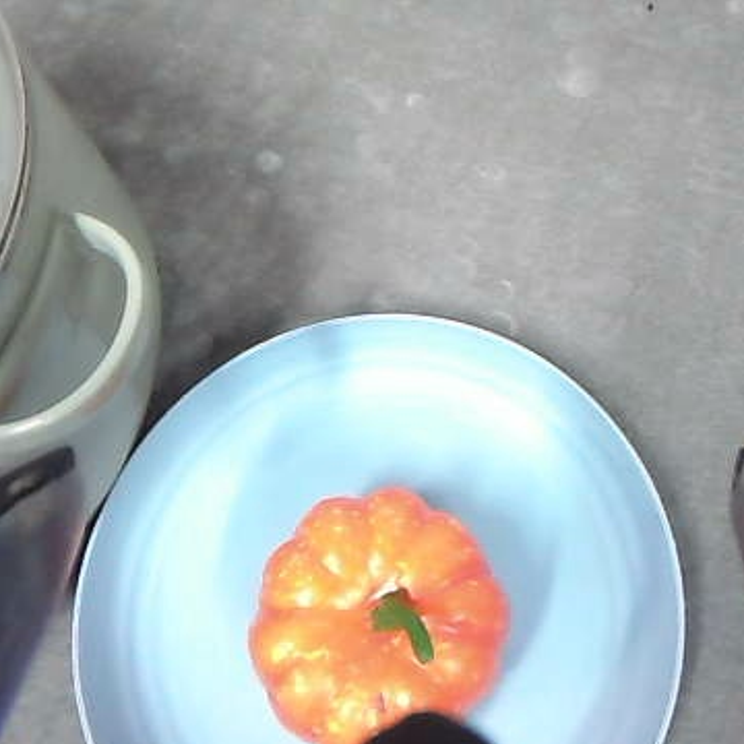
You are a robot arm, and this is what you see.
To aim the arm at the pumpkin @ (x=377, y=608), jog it 1cm left and 11cm down.
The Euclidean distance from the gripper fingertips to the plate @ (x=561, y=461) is 22cm.
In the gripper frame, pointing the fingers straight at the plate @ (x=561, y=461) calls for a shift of 6cm right and 11cm down.
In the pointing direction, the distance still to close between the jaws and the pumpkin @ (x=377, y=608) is 11cm.
